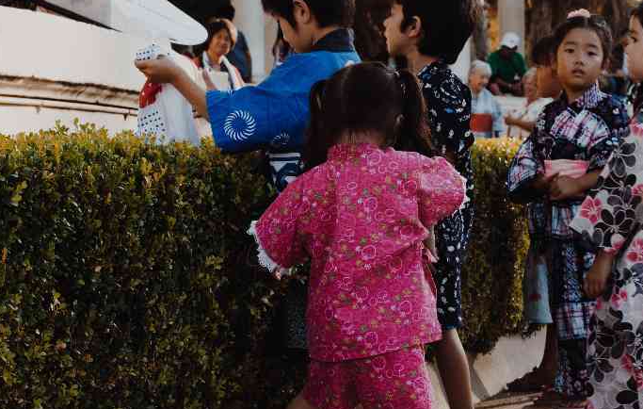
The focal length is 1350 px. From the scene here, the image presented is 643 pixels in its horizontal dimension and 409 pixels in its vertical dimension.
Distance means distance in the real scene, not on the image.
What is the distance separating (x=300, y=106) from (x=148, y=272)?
2.60ft

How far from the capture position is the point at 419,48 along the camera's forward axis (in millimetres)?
5495

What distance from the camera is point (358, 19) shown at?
30909 mm

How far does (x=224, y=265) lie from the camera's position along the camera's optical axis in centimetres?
472

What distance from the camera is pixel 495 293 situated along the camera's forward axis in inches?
285

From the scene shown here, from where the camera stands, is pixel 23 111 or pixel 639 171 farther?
pixel 23 111

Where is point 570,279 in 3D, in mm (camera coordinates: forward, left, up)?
(6576, -1210, -364)

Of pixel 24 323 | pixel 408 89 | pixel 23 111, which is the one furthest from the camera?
pixel 23 111

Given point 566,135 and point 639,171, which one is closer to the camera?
point 639,171

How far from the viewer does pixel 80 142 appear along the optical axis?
13.9ft

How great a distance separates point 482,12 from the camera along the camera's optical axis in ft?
103

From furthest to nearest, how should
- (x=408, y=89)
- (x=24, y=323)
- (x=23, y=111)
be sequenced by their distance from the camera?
(x=23, y=111)
(x=408, y=89)
(x=24, y=323)

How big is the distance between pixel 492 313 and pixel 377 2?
2472cm

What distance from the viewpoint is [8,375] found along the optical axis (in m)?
3.77

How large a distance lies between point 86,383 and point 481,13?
27.7 meters

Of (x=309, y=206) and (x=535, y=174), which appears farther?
(x=535, y=174)

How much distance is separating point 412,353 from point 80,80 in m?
2.94

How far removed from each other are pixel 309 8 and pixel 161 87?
592mm

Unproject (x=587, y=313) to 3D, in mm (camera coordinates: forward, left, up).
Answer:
(6533, -1289, -526)

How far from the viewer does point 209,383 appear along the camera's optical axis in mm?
4714

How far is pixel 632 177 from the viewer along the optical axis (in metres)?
5.15

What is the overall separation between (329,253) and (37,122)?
103 inches

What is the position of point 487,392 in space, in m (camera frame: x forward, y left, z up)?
(7.14, -0.88, -0.99)
